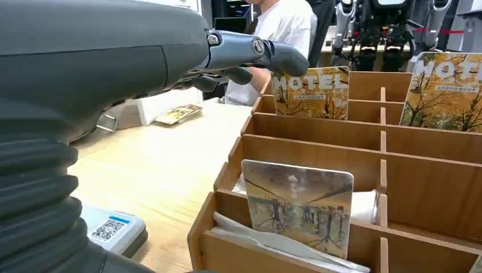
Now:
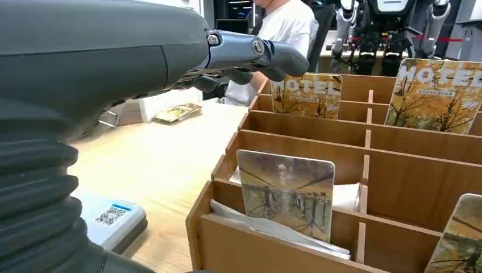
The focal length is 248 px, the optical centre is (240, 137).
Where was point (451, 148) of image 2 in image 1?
[477, 149]
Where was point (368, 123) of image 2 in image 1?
[382, 123]
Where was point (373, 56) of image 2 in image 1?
[374, 51]
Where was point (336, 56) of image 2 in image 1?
[336, 51]
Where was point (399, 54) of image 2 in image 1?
[400, 48]
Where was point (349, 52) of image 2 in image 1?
[350, 47]
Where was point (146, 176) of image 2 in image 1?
[146, 183]
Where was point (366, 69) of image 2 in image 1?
[367, 64]
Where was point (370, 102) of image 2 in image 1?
[382, 101]
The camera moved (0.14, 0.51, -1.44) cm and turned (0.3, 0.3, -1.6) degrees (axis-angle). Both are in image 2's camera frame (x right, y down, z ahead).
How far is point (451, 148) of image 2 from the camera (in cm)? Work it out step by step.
In image 1: (477, 149)
Lens distortion: small
Corrected for the turn = (477, 149) rotated by (-0.3, -0.3, 1.6) degrees = (474, 157)
Shift in x = 474 − 451 = 23 px
Pixels from centre = 474 − 240 = 234 px
Depth = (focal length × move right − pixels from centre × move ahead) ÷ shift = (248 × 0.14 − 234 × (-1.44)) ÷ 23 = (34.72 − (-336.96)) ÷ 23 = 371.68 ÷ 23 = 16.2 cm
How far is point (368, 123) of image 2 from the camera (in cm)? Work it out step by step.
In image 1: (382, 123)
Lens distortion: small
Corrected for the turn = (382, 123) rotated by (-0.3, -0.3, 1.6) degrees = (381, 128)
Shift in x = 381 − 368 = 13 px
Pixels from centre = 381 − 240 = 141 px
Depth = (focal length × move right − pixels from centre × move ahead) ÷ shift = (248 × 0.14 − 141 × (-1.44)) ÷ 13 = (34.72 − (-203.04)) ÷ 13 = 237.76 ÷ 13 = 18.3 cm
